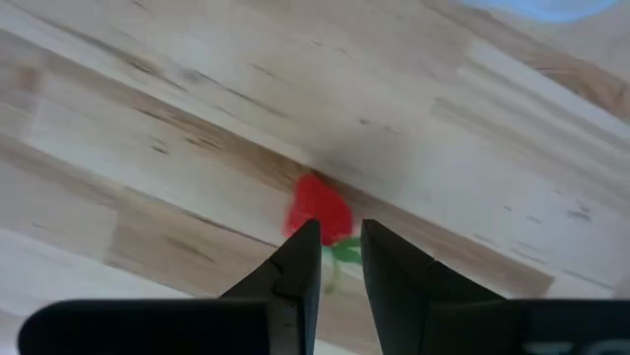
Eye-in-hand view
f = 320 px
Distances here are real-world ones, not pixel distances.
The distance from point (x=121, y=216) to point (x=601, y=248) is 26.1 centimetres.
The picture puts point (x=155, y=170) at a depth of 15.3 centimetres.
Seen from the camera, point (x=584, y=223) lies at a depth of 17.4 centimetres.
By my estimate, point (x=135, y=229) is 16.0 centimetres from the camera.
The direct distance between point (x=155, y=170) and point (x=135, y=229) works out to 3.3 centimetres.
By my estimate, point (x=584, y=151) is 16.4 centimetres from the camera.
